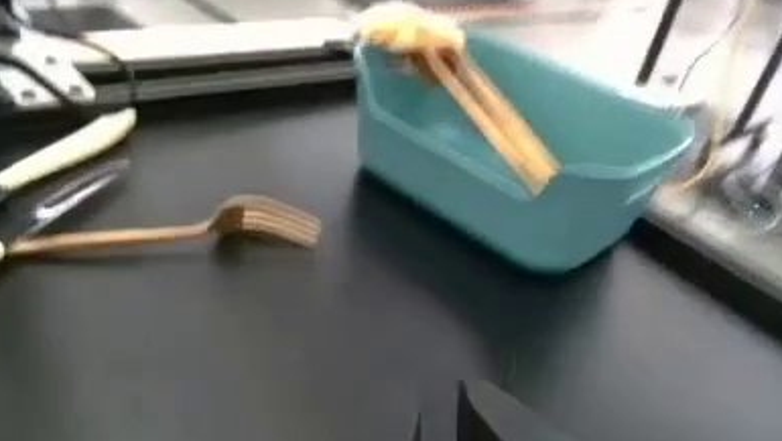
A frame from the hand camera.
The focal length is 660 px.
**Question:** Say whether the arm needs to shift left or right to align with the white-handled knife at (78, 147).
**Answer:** left

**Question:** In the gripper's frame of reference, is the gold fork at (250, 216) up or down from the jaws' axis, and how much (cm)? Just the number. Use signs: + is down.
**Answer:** 3.8

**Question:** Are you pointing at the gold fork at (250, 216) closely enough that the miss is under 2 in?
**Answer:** no

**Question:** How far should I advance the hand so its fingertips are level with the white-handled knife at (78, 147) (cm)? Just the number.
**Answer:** 31.9

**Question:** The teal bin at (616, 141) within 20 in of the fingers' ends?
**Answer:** yes

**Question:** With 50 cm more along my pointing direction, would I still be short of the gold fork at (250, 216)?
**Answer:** no

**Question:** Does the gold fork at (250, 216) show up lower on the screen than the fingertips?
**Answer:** no

